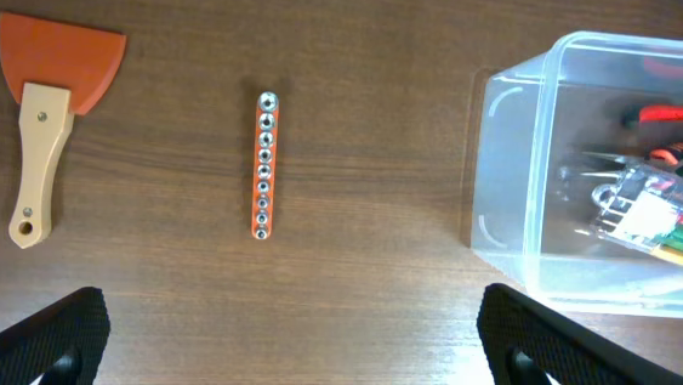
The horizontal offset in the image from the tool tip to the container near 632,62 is 26 centimetres to the right.
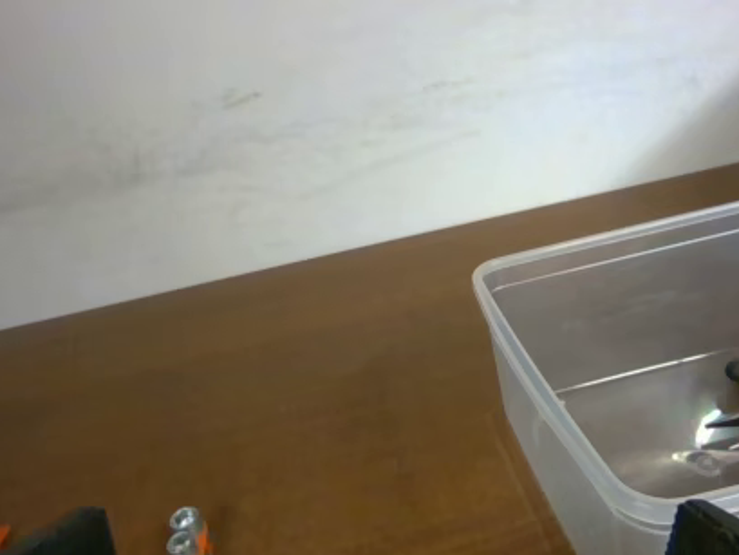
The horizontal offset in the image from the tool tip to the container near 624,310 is 14 centimetres to the right.
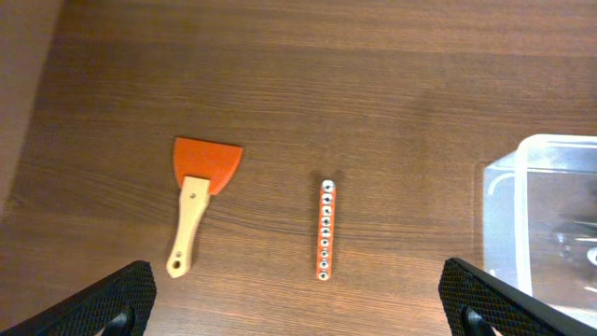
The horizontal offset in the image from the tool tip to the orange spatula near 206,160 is 13 centimetres to the left.
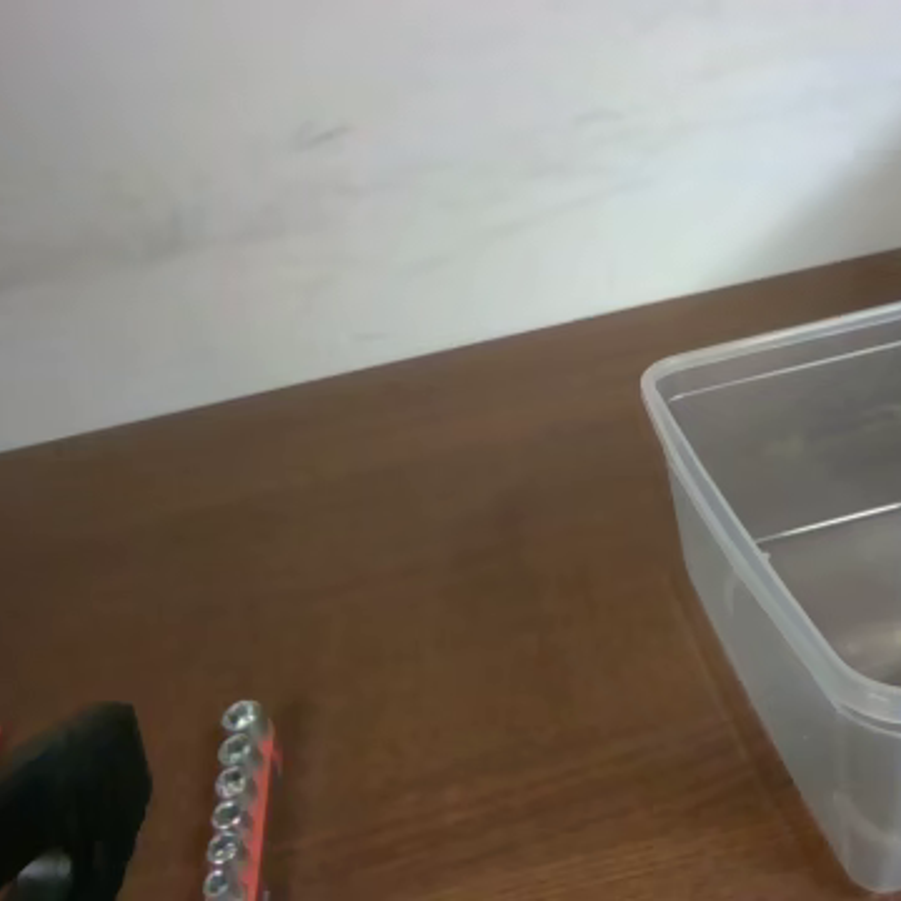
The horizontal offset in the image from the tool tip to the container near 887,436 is 15 centimetres to the right.
